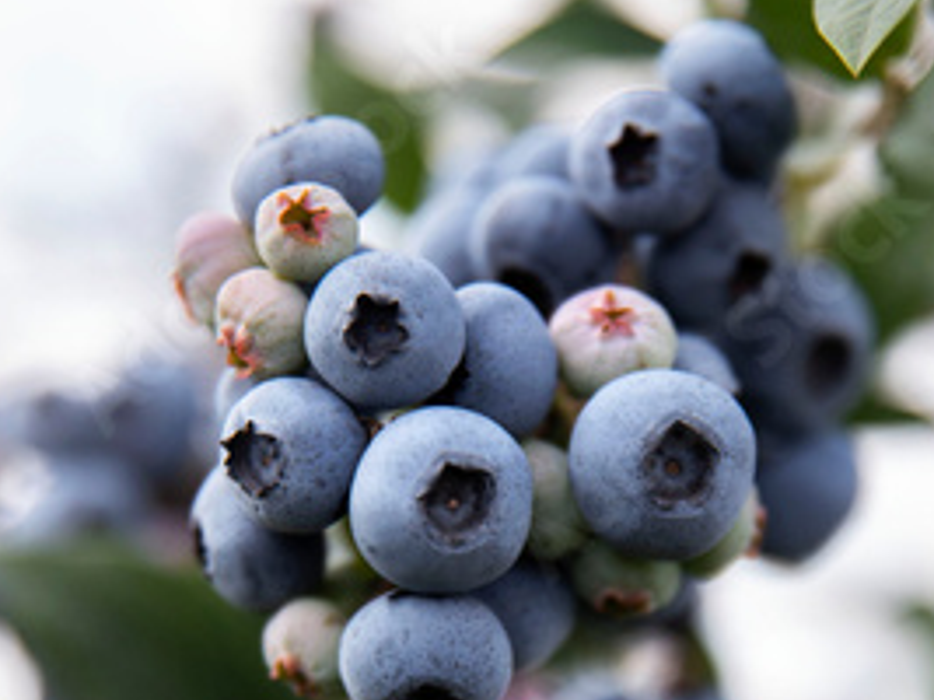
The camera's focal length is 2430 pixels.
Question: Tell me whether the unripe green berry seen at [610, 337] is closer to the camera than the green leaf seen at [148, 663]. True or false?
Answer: True.

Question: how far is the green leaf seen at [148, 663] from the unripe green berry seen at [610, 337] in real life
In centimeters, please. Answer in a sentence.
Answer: The real-world distance between the unripe green berry seen at [610, 337] and the green leaf seen at [148, 663] is approximately 8 cm.

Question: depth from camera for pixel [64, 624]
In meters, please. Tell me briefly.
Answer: Measured from the camera, pixel [64, 624] is 0.25 m away.

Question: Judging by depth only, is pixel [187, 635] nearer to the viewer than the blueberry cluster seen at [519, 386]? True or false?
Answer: False.

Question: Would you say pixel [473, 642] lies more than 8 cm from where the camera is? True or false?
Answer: True.

